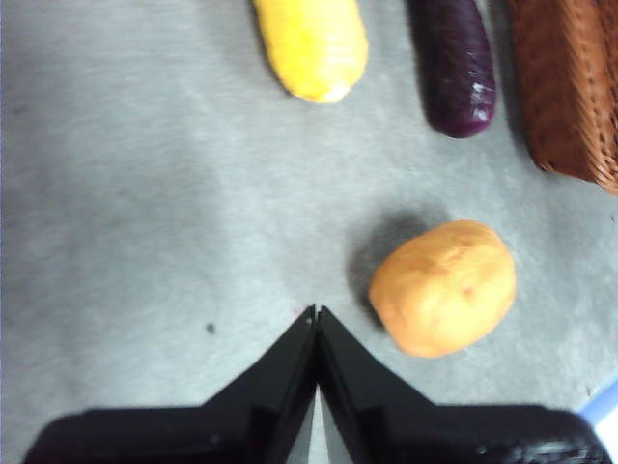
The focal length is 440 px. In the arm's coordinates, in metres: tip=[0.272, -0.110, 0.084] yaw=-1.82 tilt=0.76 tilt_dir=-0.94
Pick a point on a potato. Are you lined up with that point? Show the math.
Potato: at (443, 286)
Spot straight below the gripper: (228, 322)
Offset right in the picture: about 0.086 m
Offset up in the picture: about 0.016 m
Picture right, in the arm's axes = (cos(yaw), sin(yaw)) = (cos(-1.82), sin(-1.82)) = (-0.247, -0.969)
Picture up, in the arm's axes = (-sin(yaw), cos(yaw)) = (0.969, -0.247)
Move = offset right * picture right + offset up * picture up = 0.086 * (-0.247, -0.969) + 0.016 * (0.969, -0.247) = (-0.006, -0.087) m
New position = tip + move = (0.272, -0.110) + (-0.006, -0.087) = (0.266, -0.197) m
Distance to move = sqrt((-0.006)^2 + (-0.087)^2) = 0.087 m
Lined up (within 0.02 m)? 0.087 >= 0.02, so no
